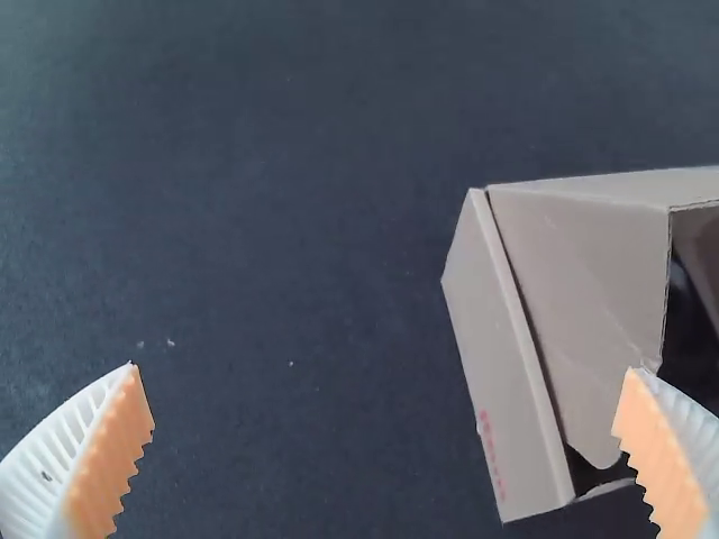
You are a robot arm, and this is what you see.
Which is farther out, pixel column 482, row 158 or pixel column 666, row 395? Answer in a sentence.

Ranking pixel column 482, row 158 and pixel column 666, row 395 by depth, the farther comes out as pixel column 482, row 158.

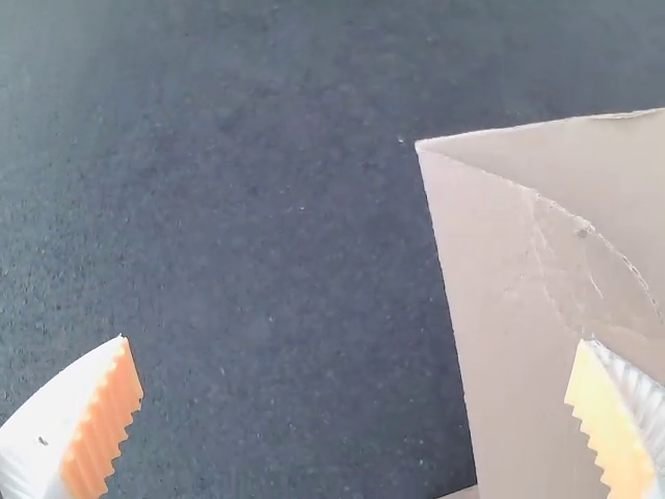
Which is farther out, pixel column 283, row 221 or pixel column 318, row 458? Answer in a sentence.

Ranking pixel column 283, row 221 and pixel column 318, row 458 by depth, the farther comes out as pixel column 283, row 221.

